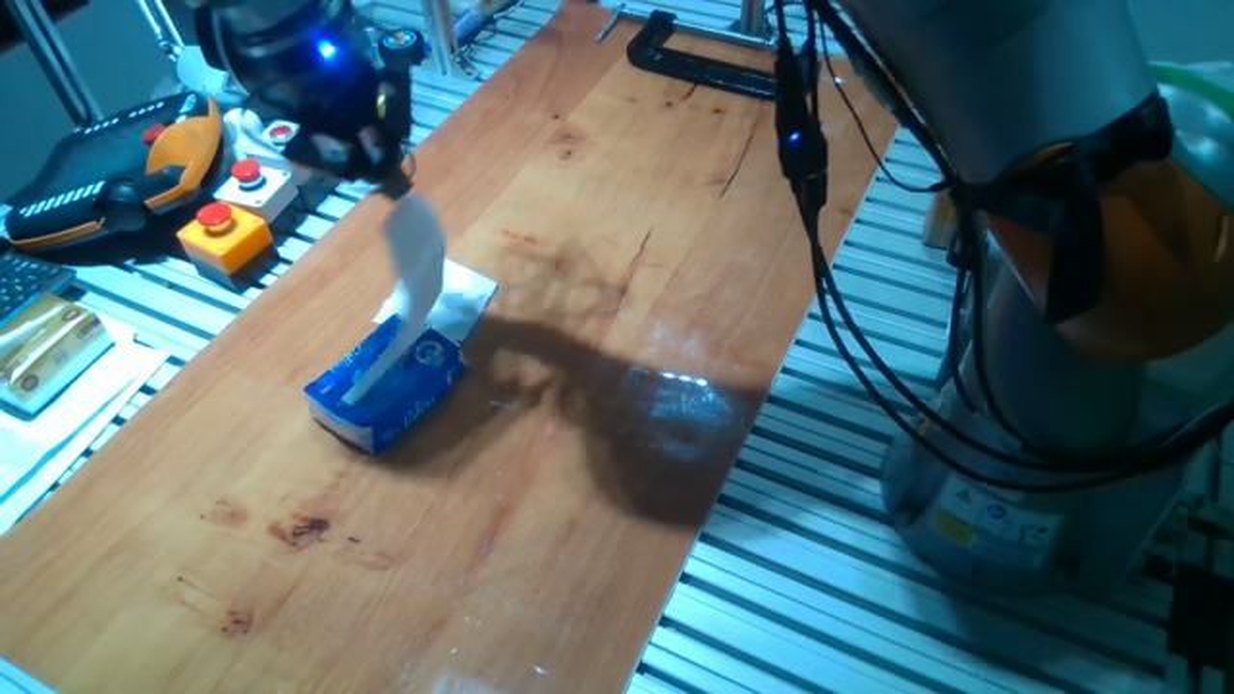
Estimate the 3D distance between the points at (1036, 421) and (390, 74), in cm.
59.6
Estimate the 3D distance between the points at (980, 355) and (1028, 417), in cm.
5.9
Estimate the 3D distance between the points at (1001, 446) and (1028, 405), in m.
0.037
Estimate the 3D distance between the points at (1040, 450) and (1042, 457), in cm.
0.6
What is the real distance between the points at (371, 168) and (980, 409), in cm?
54.7
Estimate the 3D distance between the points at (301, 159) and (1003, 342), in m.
0.579
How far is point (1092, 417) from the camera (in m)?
0.647
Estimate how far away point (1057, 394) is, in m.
0.653
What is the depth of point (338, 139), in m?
0.755
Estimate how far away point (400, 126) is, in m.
0.788
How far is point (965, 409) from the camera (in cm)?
69.2
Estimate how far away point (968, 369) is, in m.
0.692
